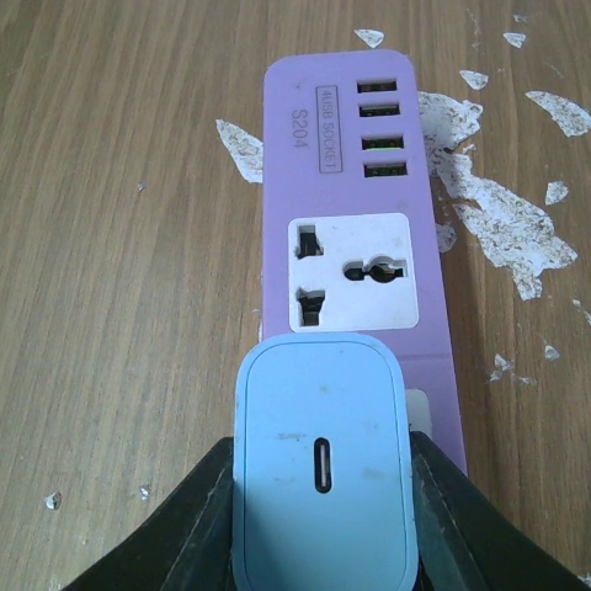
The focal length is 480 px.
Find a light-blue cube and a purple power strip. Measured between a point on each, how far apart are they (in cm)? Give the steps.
Light-blue cube: pixel (323, 474), depth ≈ 7.6 cm
Purple power strip: pixel (350, 234), depth ≈ 13.4 cm
Gap across the image ≈ 4.6 cm
Depth gap = 13.4 − 7.6 = 5.8 cm
Total distance = √(gap across the image² + depth gap²) = √(4.6² + 5.8²) = 7.4 cm
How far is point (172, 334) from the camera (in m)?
0.159
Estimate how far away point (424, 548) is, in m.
0.071
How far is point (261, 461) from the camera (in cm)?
7.5
